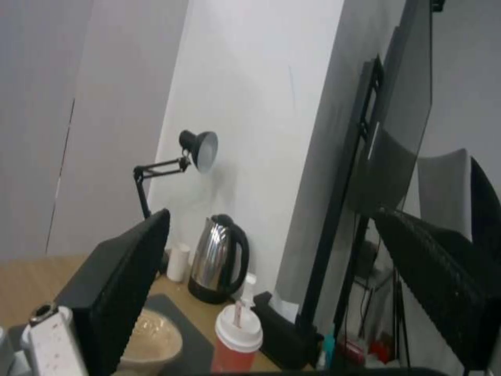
the white lid at (244, 338) breadth = 8 cm.
farther item, the white lid at (244, 338) vs the bowl = The bowl.
